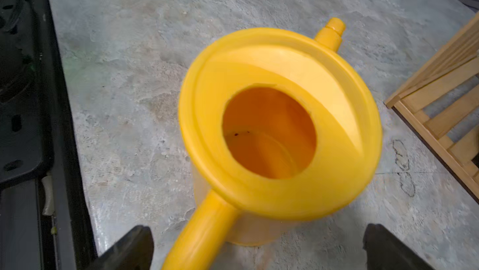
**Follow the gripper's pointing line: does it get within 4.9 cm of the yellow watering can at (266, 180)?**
yes

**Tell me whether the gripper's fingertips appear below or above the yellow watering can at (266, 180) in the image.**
below

